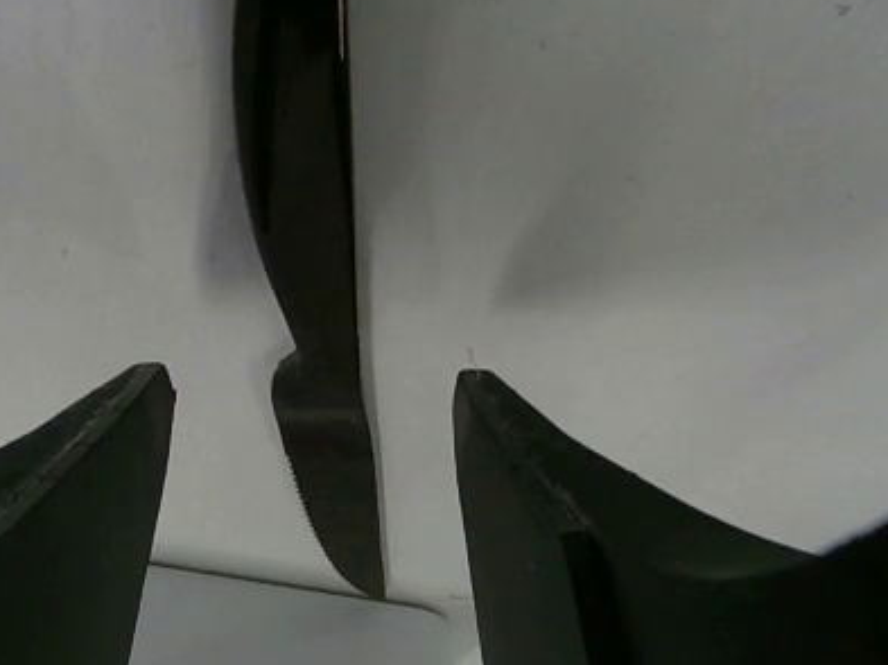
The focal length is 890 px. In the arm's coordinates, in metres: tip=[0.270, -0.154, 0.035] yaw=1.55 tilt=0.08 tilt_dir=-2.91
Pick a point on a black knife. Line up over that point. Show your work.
Black knife: pixel (292, 57)
Going straight down, the gripper lands at: (313, 320)
Error right in the image ≈ -0.001 m
Error up in the image ≈ 0.055 m
Image right, in the arm's axes = (cos(yaw), sin(yaw)) = (cos(1.55), sin(1.55)) = (0.021, 1.000)
Image up, in the arm's axes = (-sin(yaw), cos(yaw)) = (-1.000, 0.021)
Move = error right * image right + error up * image up = -0.001 * (0.021, 1.000) + 0.055 * (-1.000, 0.021) = (-0.055, 0.000) m
New position = tip + move = (0.270, -0.154) + (-0.055, 0.000) = (0.215, -0.154) m
Distance to move = sqrt((-0.055)^2 + 0.000^2) = 0.055 m
Lined up to begin with (within 0.02 m)? 0.055 >= 0.02, so no
